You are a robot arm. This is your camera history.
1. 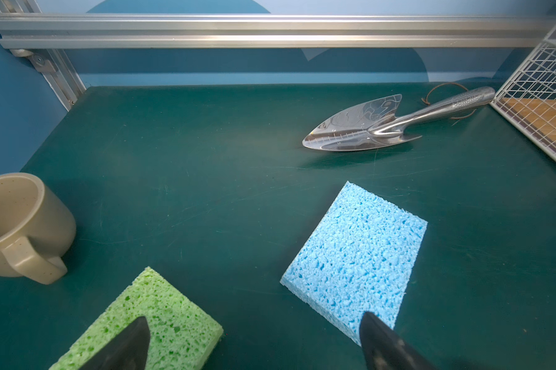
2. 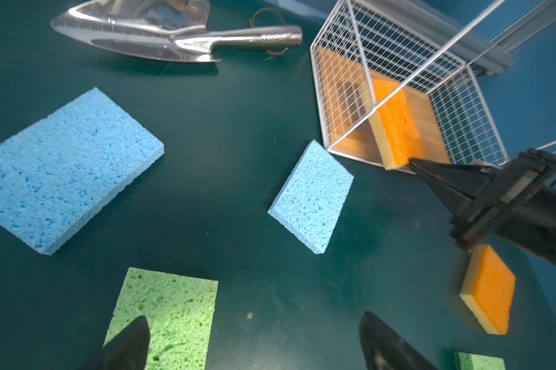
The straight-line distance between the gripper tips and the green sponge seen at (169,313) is 9 cm.
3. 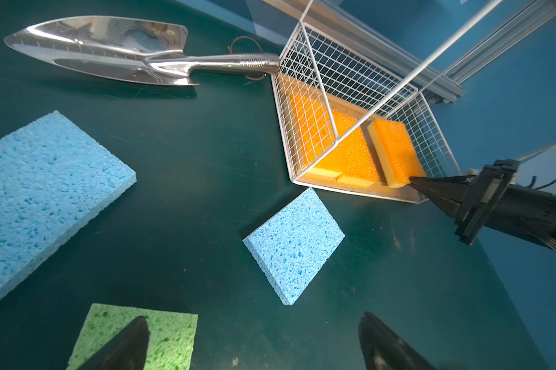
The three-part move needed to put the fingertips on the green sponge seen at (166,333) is 6 cm left, 5 cm down and 3 cm forward.
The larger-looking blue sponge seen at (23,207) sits 14 cm from the camera.
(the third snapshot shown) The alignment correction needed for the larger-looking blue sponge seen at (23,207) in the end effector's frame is 15 cm left and 2 cm up.
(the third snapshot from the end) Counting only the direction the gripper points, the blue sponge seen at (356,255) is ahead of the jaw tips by 6 cm.
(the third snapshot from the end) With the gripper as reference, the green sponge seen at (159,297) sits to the left.
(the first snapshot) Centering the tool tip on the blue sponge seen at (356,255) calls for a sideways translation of 8 cm right.
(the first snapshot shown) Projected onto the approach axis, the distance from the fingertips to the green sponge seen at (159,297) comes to 4 cm.
